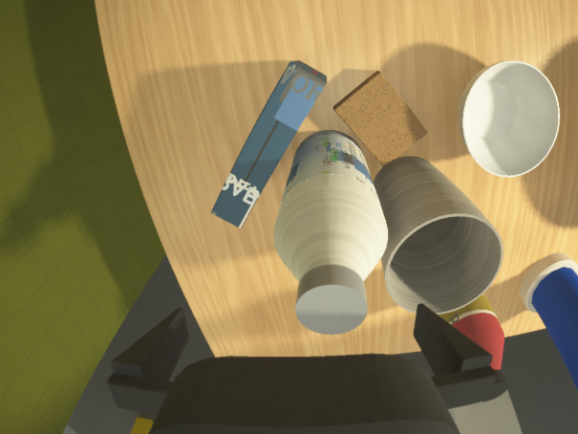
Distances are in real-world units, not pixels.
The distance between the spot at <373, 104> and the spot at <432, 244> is 5.1 inches.
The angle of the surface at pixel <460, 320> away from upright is 0°.
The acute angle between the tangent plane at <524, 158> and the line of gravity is 19°.
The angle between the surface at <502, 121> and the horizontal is 0°.
